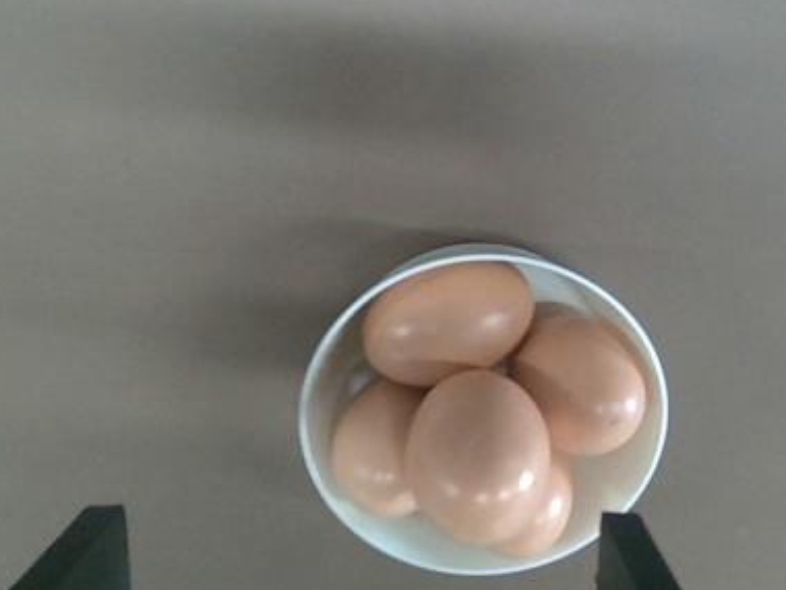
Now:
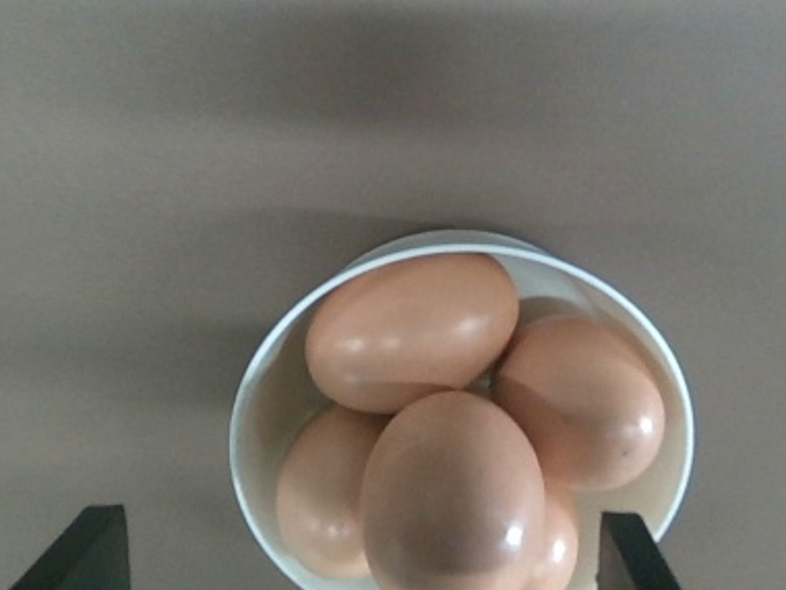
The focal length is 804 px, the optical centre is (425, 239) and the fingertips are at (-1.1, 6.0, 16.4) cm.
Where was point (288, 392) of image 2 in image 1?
[346, 368]
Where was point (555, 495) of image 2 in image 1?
[556, 458]
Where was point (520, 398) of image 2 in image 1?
[532, 377]
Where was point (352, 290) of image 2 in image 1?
[400, 289]
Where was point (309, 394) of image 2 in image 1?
[362, 369]
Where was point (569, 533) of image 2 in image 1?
[566, 490]
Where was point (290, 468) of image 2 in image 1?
[345, 428]
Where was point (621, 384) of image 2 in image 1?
[613, 370]
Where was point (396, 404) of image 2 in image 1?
[433, 379]
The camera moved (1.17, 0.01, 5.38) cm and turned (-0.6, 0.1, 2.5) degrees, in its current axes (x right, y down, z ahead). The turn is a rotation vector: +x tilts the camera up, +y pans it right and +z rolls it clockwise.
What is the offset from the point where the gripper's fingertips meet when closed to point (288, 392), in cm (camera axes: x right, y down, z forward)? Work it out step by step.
Match in image 1: (346, 368)
Lens distortion: small
Without the rotation = (346, 368) rotated by (0.6, -0.1, -2.5) degrees = (350, 363)
Disparity in x = 350 − 288 = 62 px
Pixels from centre = 350 − 425 = -75 px
Depth = (focal length × move right − pixels from centre × move ahead) ÷ disparity = (804 × 1.17 − (-75) × 5.38) ÷ 62 = (940.68 − (-403.5)) ÷ 62 = 1344.18 ÷ 62 = 21.7 cm
Right of the camera = (x − centre x) × depth ÷ focal length = (288 − 425) × 21.7 ÷ 804 = -3.7 cm
Down from the camera = (y − centre y) × depth ÷ focal length = (392 − 239) × 21.7 ÷ 804 = 4.1 cm
From the fingertips = (right, down, depth) − fingertips = (-3.7, 4.1, 21.7) − (-1.1, 6.0, 16.4) = (-2.6, -1.9, 5.3) cm
Between the fingers? no
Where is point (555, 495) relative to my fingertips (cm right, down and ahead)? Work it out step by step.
Match in image 1: (556, 458)
Lens distortion: small
Without the rotation = (556, 458) rotated by (0.6, -0.1, -2.5) degrees = (563, 443)
Disparity in y = 443 − 495 = -52 px
Pixels from centre = 443 − 239 = 204 px
Depth = (focal length × move down − pixels from centre × move ahead) ÷ disparity = (804 × 0.01 − 204 × 5.38) ÷ (-52) = (8.04 − 1097.52) ÷ (-52) = -1089.48 ÷ (-52) = 21.0 cm
Right of the camera = (x − centre x) × depth ÷ focal length = (555 − 425) × 21.0 ÷ 804 = 3.4 cm
Down from the camera = (y − centre y) × depth ÷ focal length = (495 − 239) × 21.0 ÷ 804 = 6.7 cm
From the fingertips = (right, down, depth) − fingertips = (3.4, 6.7, 21.0) − (-1.1, 6.0, 16.4) = (4.5, 0.7, 4.6) cm
Between the fingers? no
